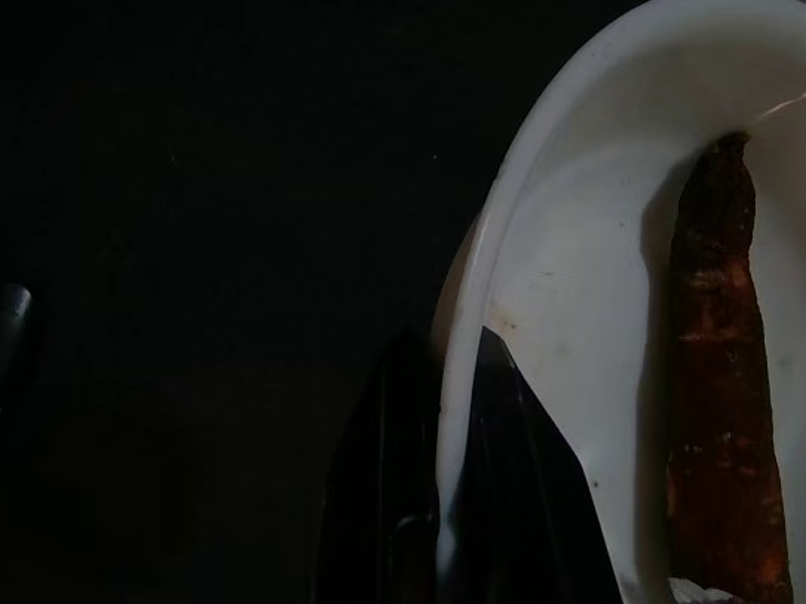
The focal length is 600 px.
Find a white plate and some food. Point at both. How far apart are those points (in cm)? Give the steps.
White plate: at (567, 255), depth: about 12.4 cm
Food: at (726, 506), depth: about 11.7 cm
Gap across the image: about 5.7 cm
Depth gap = 12.4 - 11.7 = 0.7 cm
Distance = sqrt(gap across the image^2 + depth gap^2) = sqrt(5.7^2 + 0.7^2) = 5.7 cm
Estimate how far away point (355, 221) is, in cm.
65.2
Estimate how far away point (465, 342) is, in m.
0.073
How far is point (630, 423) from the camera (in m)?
0.129
